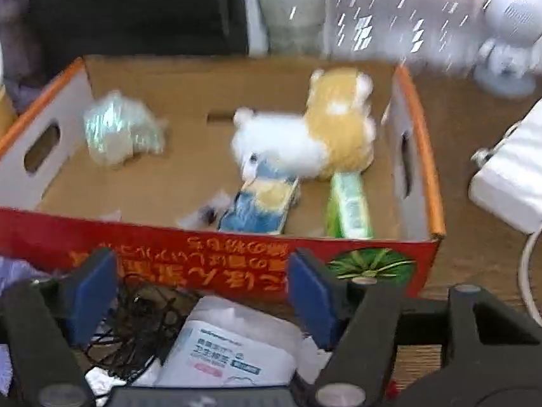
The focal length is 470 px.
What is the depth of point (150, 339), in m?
0.27
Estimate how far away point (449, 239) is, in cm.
32.1
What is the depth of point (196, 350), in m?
0.23
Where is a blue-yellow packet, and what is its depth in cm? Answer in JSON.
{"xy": [261, 203], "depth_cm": 33.7}
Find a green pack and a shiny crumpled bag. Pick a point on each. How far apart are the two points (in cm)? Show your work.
Green pack: pixel (350, 203), depth ≈ 29.5 cm
Shiny crumpled bag: pixel (121, 133), depth ≈ 41.7 cm
Gap across the image ≈ 17.5 cm
Depth gap = 41.7 − 29.5 = 12.2 cm
Total distance = √(gap across the image² + depth gap²) = √(17.5² + 12.2²) = 21.3 cm
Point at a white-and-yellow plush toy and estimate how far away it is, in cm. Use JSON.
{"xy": [305, 140], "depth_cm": 37.0}
